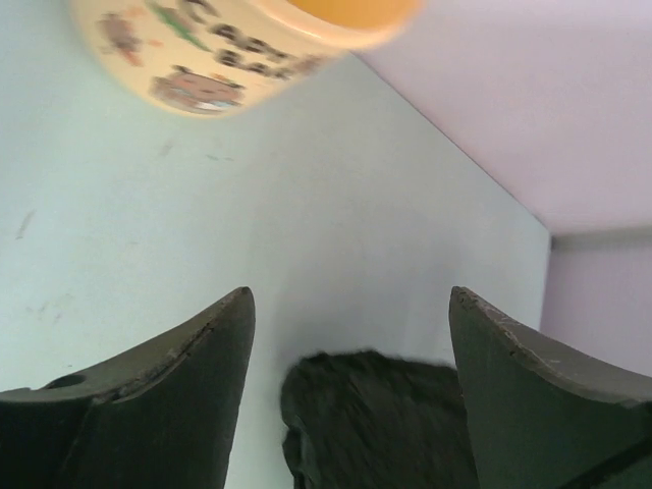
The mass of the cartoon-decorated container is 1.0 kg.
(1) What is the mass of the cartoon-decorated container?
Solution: 1.0 kg
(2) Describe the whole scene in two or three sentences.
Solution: Two black gripper fingers reach in from the bottom of the view, with a dark, wrinkled item between them on a pale, lightly marked surface. A cream-colored, rounded container decorated with cartoon pictures and dark lettering sits at the top. A plain, pale lavender surface fills the right side.
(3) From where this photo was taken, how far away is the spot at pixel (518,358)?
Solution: 8.5 centimeters.
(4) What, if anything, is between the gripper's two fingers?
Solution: A dark, crumpled item
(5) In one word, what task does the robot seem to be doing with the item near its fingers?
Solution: Grasping
